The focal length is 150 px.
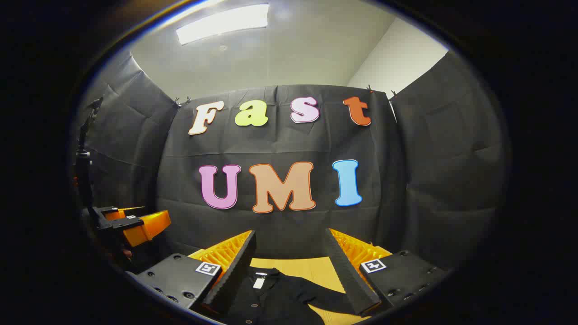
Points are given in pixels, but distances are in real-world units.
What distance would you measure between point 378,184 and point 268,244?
77.3cm

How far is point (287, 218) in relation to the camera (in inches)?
31.86

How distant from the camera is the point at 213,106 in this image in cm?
92.3

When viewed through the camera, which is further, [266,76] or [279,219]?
[266,76]

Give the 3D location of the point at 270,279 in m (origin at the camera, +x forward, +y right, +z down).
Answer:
(0.510, -0.067, 0.523)

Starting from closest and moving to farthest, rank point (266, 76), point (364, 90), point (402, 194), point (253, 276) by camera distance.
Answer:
point (253, 276), point (402, 194), point (364, 90), point (266, 76)

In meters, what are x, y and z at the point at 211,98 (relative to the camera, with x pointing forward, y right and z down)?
(0.948, -0.601, -0.730)

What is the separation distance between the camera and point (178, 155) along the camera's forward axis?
851 mm

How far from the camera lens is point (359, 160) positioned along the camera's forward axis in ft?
2.68

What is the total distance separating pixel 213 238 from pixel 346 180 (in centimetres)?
90.1

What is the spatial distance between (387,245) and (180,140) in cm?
171.1

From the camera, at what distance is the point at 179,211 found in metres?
0.78

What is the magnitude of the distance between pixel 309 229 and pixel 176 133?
121.2cm

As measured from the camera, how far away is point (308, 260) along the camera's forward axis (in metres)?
0.75

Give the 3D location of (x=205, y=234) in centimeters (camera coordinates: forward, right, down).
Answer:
(77.0, -50.2, 41.1)

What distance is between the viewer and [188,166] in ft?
2.75

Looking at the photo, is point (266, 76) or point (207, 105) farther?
point (266, 76)

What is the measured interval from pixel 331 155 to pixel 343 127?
23.7 centimetres

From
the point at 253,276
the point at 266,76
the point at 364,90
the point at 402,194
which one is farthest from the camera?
the point at 266,76

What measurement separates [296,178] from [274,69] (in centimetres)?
191.7

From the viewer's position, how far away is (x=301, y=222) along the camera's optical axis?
0.81 meters

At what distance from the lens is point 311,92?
3.031 feet

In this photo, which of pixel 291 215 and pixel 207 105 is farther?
pixel 207 105
